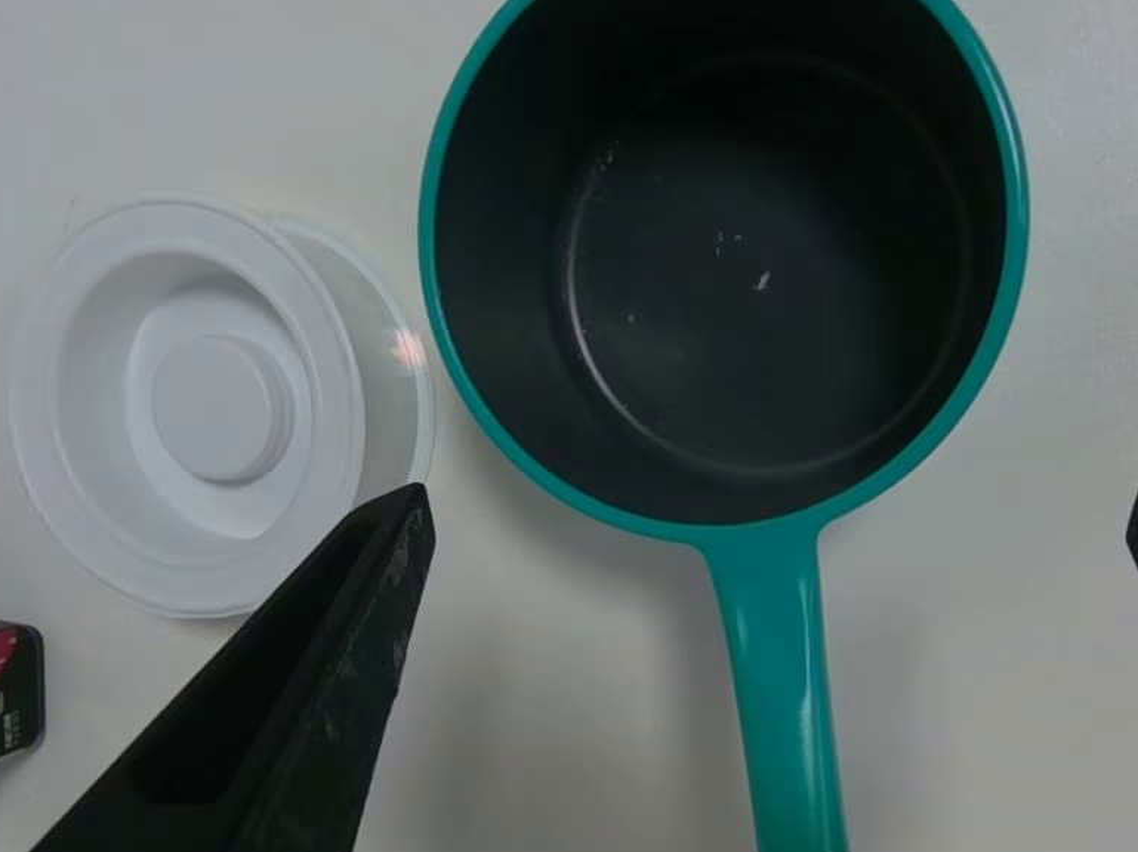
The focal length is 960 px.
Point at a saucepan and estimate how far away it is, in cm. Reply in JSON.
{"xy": [722, 225], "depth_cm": 23.2}
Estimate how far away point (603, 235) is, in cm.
23.8
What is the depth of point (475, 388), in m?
0.19
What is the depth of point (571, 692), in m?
0.27
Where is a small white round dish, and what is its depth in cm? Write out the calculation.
Position in the image: (216, 366)
Edge pixels: (41, 513), (366, 266)
Span in pixels = √((366 − 41)² + (513 − 266)²) = 408 px
True span ≈ 10.8 cm
Depth = focal length × true span ÷ span in pixels = 960 × 10.8 ÷ 408 = 25.4 cm
